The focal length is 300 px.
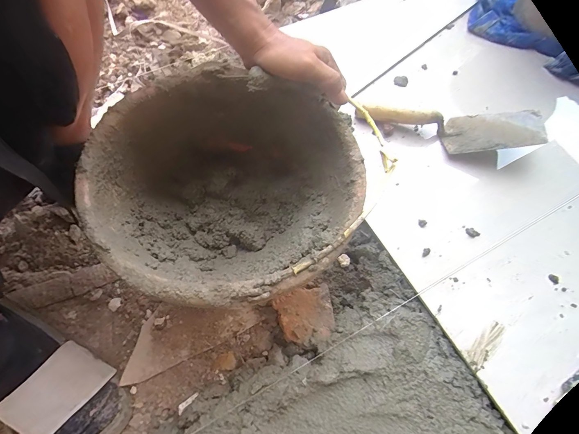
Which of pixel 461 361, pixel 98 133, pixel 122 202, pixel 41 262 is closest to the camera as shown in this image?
pixel 98 133

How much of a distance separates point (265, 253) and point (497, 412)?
33.9 cm

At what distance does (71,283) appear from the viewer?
44.9 centimetres

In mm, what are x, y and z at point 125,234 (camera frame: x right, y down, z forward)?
(-177, 19, 323)

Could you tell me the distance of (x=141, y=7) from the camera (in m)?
0.664

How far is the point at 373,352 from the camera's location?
38.1 centimetres

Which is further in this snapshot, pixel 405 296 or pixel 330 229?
pixel 405 296

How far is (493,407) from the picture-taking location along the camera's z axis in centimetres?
36.1

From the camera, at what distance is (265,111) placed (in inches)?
16.10

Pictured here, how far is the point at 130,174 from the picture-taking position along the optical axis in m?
0.353

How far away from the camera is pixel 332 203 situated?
0.372 m

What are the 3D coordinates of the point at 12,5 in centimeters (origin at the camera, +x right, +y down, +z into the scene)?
(-22.7, -17.4, 24.4)

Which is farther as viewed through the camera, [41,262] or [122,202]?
[41,262]

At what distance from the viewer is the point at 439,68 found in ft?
2.294

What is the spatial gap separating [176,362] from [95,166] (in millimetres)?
274

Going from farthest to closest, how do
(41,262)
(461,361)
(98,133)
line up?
(41,262)
(461,361)
(98,133)

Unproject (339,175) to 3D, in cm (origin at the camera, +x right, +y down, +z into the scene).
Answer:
(6.0, -5.0, 35.9)

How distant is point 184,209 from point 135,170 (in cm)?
9.0

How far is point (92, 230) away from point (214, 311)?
216 mm

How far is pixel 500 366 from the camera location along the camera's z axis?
0.372m

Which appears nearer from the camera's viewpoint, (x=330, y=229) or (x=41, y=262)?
(x=330, y=229)

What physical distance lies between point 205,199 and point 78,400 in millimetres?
292

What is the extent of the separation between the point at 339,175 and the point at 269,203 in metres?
0.131
